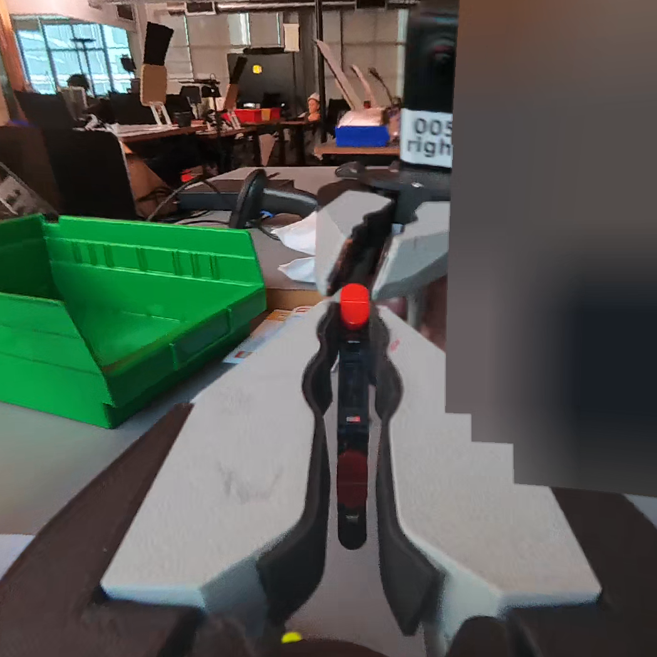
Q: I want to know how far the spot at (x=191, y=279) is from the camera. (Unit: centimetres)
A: Approximately 53.0 centimetres.
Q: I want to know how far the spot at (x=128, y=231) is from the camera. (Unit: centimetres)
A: Approximately 55.0 centimetres.
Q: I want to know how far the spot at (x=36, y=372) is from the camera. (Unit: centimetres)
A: Approximately 36.8 centimetres.
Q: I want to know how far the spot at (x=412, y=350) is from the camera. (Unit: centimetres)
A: Approximately 10.9 centimetres.
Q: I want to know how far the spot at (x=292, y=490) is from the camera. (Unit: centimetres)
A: Approximately 7.7 centimetres.
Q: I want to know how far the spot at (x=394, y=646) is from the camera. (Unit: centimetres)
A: Approximately 20.6 centimetres.
